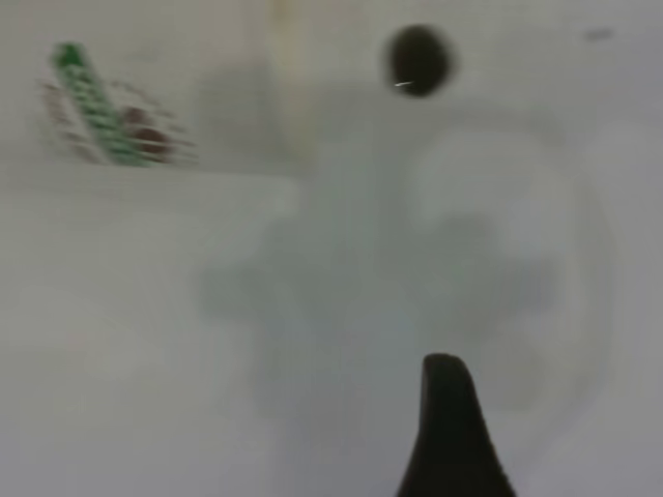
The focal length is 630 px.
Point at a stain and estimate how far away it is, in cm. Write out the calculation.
Position in the image: (419, 60)
Endpoints: (399, 90), (438, 31)
Size in the image = √((438 − 399)² + (90 − 31)²) = 71 px
Physical size ≈ 3.0 cm
Depth = focal length × physical size ÷ size in the image = 630 × 3.0 ÷ 71 = 26.6 cm
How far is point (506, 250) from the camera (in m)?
0.30
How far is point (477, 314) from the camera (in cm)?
30.5
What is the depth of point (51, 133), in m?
0.28
